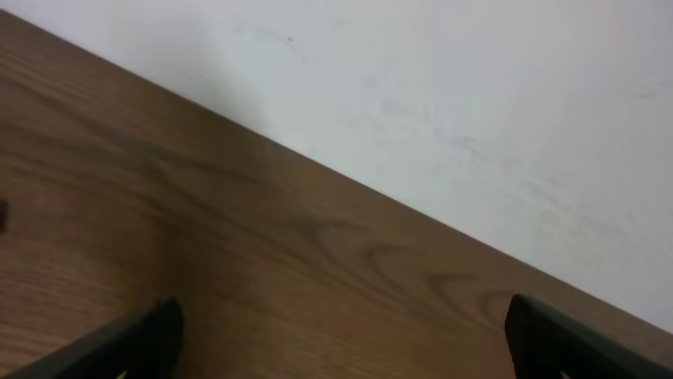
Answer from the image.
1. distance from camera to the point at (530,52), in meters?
Looks like 0.312m.
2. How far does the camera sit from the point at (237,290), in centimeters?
Looks like 34.2cm.
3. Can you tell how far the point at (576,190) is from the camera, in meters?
That's 0.436m.
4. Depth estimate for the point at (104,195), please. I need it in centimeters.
The point at (104,195) sits about 32.3cm away.
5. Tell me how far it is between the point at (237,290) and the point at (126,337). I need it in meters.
Roughly 0.285m.
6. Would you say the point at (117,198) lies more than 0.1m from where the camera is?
Yes
